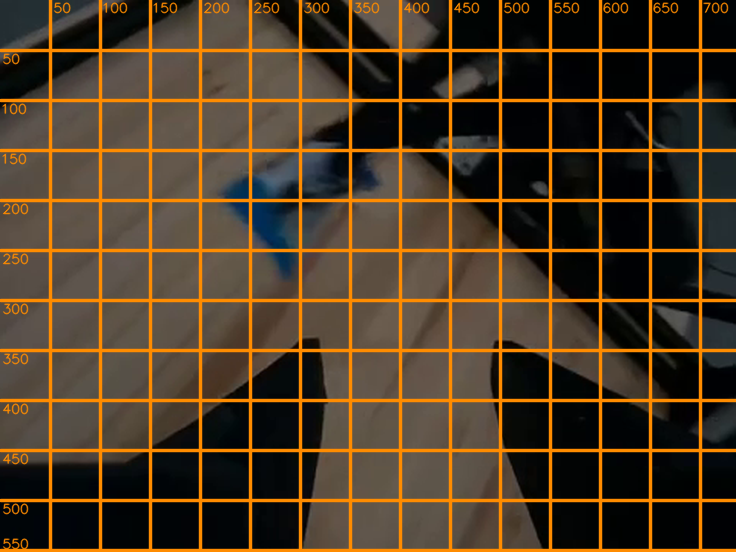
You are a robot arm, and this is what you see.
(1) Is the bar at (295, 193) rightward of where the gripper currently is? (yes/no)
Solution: no
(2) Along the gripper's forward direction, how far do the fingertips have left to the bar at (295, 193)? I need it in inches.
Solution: 2.1
